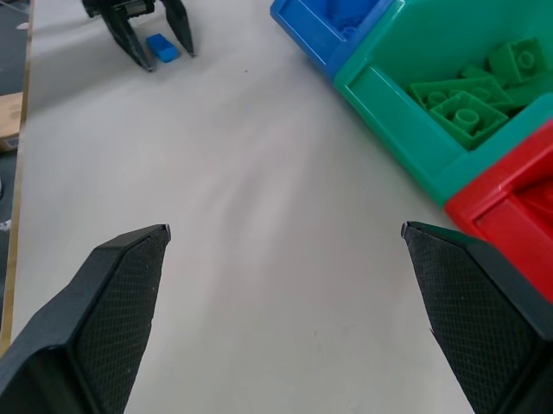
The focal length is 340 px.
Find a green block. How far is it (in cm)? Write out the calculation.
Location: (519, 60)
Edges: (511, 42), (524, 81)
Size in pixels = √((524 − 511)² + (81 − 42)²) = 41 px
Physical size ≈ 3.0 cm
Depth = focal length × physical size / size in pixels = 340 × 3.0 / 41 = 24.9 cm
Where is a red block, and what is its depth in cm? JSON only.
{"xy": [504, 207], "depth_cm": 16.2}
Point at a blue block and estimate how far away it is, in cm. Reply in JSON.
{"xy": [162, 47], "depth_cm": 29.8}
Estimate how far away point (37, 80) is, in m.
0.288
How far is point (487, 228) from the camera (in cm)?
16.7
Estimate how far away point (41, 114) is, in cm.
26.3
